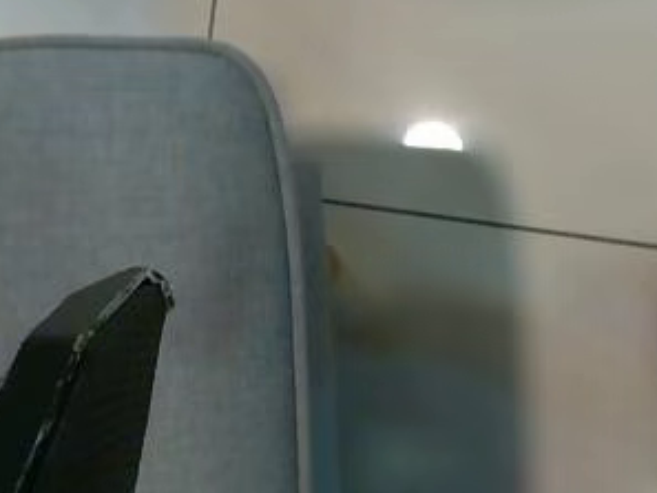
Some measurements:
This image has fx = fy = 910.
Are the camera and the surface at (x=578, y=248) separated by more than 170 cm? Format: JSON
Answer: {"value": false}
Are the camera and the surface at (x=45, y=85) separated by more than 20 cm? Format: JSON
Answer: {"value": true}
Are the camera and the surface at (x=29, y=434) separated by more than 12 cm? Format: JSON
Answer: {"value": false}
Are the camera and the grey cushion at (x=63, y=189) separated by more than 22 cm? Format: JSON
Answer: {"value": true}
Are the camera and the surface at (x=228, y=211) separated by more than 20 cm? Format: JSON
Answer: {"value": true}
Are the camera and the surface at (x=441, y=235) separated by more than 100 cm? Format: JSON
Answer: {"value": false}
